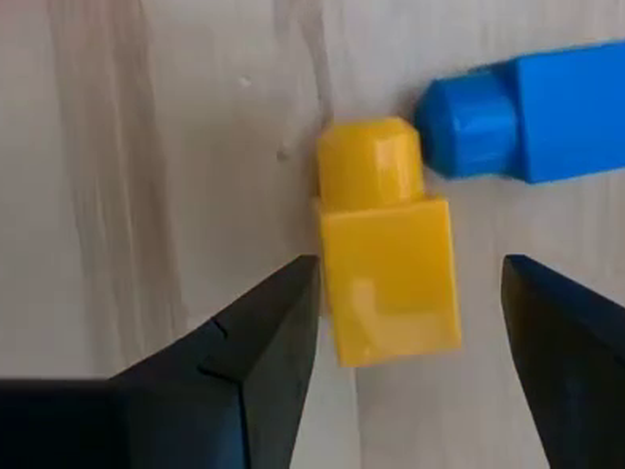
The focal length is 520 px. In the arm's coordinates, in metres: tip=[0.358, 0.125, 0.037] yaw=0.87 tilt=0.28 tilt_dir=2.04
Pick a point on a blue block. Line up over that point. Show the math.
Blue block: pixel (544, 118)
Where the gripper would land: (401, 259)
Error right in the picture: about 0.034 m
Error up in the picture: about 0.033 m
Picture right, in the arm's axes = (cos(yaw), sin(yaw)) = (cos(0.87), sin(0.87)) = (0.645, 0.764)
Picture up, in the arm's axes = (-sin(yaw), cos(yaw)) = (-0.764, 0.645)
Move = error right * picture right + error up * picture up = 0.034 * (0.645, 0.764) + 0.033 * (-0.764, 0.645) = (-0.003, 0.047) m
Target = tip + move = (0.358, 0.125) + (-0.003, 0.047) = (0.355, 0.172) m
Distance to move = sqrt((-0.003)^2 + 0.047^2) = 0.047 m
Lined up before moving (within 0.02 m)? 0.047 >= 0.02, so no
